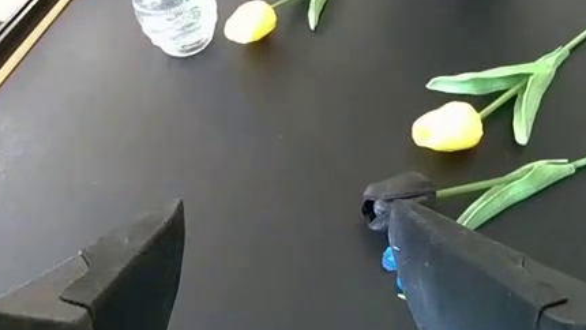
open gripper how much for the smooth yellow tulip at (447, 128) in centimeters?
4.3
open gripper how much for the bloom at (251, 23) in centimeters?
4.5
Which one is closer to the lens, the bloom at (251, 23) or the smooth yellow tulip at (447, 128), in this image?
smooth yellow tulip
